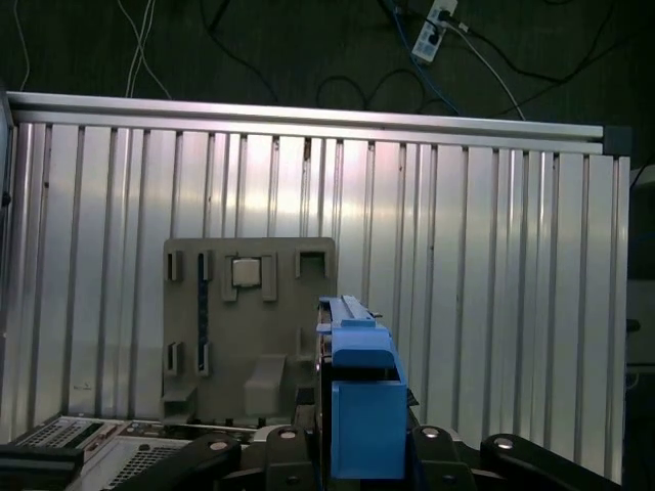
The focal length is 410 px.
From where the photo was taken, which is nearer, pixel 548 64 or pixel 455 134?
pixel 455 134

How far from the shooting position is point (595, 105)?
1.397m

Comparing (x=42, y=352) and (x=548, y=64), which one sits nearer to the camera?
(x=42, y=352)

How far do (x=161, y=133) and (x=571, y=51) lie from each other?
149.6 cm

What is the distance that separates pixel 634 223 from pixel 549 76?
57.6cm

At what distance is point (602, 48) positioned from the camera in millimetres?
1405

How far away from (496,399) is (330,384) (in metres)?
0.471

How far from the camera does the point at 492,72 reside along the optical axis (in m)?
1.385

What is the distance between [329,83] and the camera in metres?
1.362

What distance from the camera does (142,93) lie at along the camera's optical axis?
134.6cm

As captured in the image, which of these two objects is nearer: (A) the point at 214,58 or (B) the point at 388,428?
(B) the point at 388,428

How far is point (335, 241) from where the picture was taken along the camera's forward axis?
1.660 ft

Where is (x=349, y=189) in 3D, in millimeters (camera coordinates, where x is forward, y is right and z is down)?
(509, 31, -76)

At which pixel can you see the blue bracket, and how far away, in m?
(358, 393), 0.111 m

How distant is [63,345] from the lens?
0.491 m

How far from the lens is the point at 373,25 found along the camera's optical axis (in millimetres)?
1370

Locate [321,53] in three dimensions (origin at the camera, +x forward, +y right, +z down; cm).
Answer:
(136.3, -1.1, -66.3)

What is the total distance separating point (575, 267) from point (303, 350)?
363 millimetres
